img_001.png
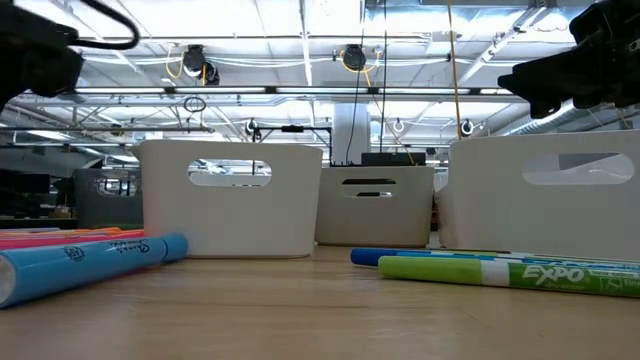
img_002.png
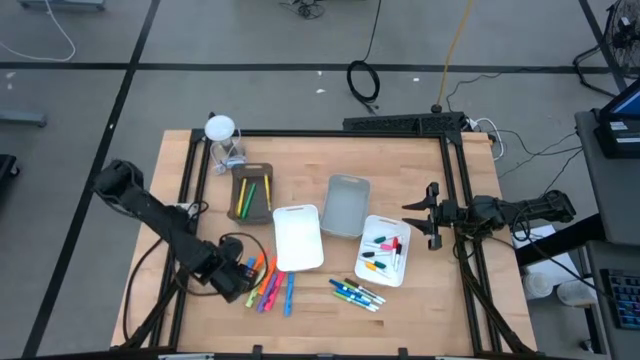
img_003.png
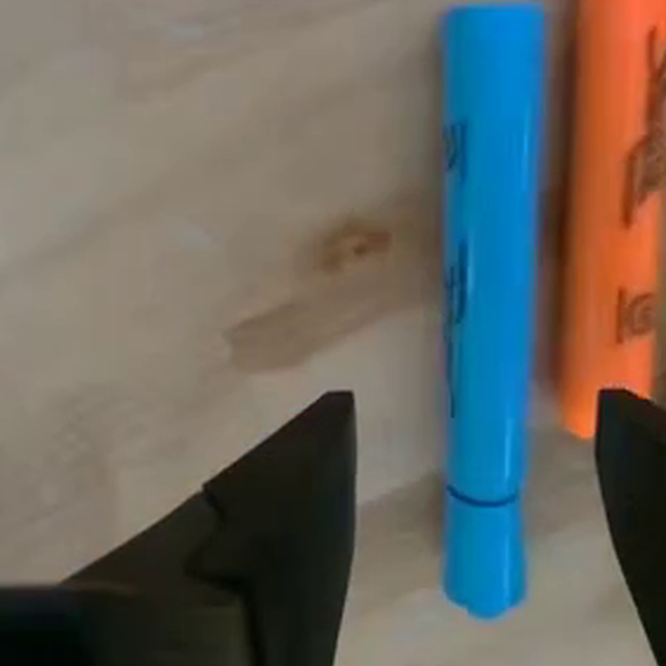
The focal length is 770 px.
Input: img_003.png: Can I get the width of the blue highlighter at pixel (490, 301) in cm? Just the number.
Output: 1.8
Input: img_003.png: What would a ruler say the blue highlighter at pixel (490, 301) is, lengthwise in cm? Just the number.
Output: 12.5
